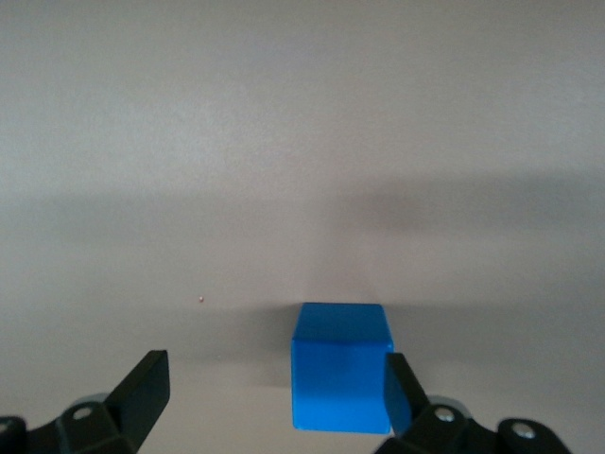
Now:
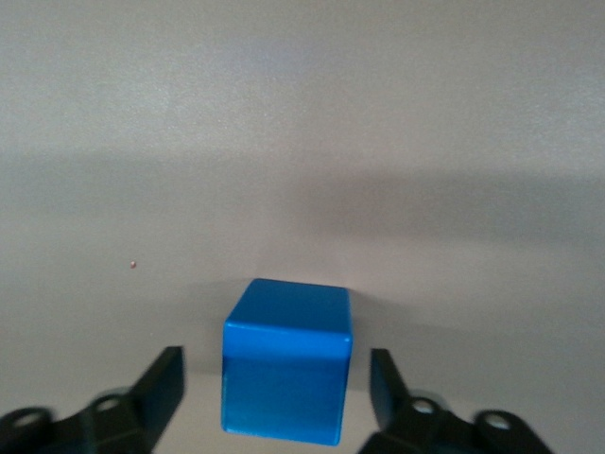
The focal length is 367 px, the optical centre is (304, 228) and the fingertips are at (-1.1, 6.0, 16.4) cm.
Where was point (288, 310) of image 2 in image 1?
[338, 327]
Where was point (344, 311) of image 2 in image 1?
[383, 324]
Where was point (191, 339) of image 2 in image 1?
[258, 359]
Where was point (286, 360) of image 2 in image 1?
[341, 369]
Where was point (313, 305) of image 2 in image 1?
[357, 320]
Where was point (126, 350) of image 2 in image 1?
[200, 372]
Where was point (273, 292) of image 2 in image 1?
[322, 313]
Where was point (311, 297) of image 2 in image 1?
[353, 314]
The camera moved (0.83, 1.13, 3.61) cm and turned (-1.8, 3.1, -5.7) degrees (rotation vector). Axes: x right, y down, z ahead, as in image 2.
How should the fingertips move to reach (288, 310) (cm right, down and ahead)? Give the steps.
In image 1: (338, 327)
Lens distortion: small
Corrected for the turn = (338, 327) rotated by (1.8, -3.1, 5.7) degrees = (309, 316)
Disparity in x = 309 − 288 = 21 px
Pixels from centre = 309 − 304 = 5 px
Depth = (focal length × move right − pixels from centre × move ahead) / disparity = (367 × 0.83 − 5 × 3.61) / 21 = (304.61 − 18.05) / 21 = 286.56 / 21 = 13.6 cm
Right of the camera = (x − centre x) × depth / focal length = (288 − 304) × 13.6 / 367 = -0.6 cm
Down from the camera = (y − centre y) × depth / focal length = (310 − 228) × 13.6 / 367 = 3.0 cm
Offset = (right, down, depth) − fingertips = (-0.6, 3.0, 13.6) − (-1.1, 6.0, 16.4) = (0.5, -3.0, -2.8) cm
Would the fingertips close on that exact spot? no
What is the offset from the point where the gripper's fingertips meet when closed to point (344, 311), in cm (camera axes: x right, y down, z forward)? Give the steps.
In image 1: (383, 324)
Lens distortion: small
Corrected for the turn = (383, 324) rotated by (1.8, -3.1, 5.7) degrees = (353, 317)
Disparity in x = 353 − 344 = 9 px, too small to triangulate
Estimated depth ≈ 15.1 cm
Right of the camera = (x − centre x) × depth / focal length = (344 − 304) × 15.1 / 367 = 1.6 cm
Down from the camera = (y − centre y) × depth / focal length = (311 − 228) × 15.1 / 367 = 3.4 cm
Offset = (right, down, depth) − fingertips = (1.6, 3.4, 15.1) − (-1.1, 6.0, 16.4) = (2.7, -2.6, -1.3) cm
Would the fingertips close on that exact spot? no
